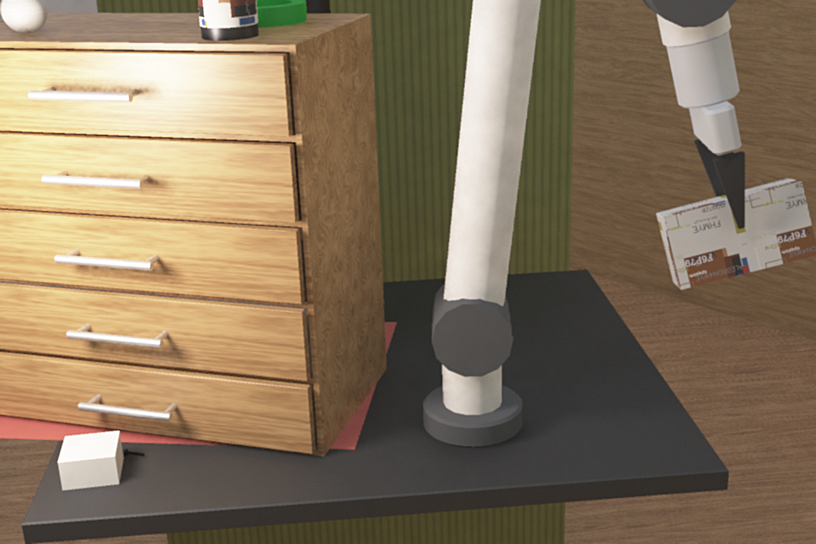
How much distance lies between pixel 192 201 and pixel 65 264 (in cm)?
21.5

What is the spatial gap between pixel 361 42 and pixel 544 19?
0.698 m

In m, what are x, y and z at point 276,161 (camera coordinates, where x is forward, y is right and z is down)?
(1.249, -0.152, -0.128)

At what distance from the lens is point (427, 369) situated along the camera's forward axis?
5.321 feet

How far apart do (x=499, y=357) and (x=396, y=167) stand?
804mm

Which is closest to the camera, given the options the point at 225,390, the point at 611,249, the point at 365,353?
the point at 225,390

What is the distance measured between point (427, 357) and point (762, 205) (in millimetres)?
574

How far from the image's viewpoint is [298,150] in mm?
1249

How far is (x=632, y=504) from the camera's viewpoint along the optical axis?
284.7cm

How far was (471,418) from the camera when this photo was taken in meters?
1.399

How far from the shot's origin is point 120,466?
4.481 ft

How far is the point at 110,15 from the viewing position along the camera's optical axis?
152.6cm

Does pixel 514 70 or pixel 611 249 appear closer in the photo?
pixel 514 70

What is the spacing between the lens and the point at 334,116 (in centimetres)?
133.9

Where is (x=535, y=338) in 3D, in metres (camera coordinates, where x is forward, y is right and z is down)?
(1.713, 0.202, 0.106)

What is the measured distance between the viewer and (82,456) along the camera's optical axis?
52.28 inches

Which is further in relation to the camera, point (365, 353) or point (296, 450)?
point (365, 353)
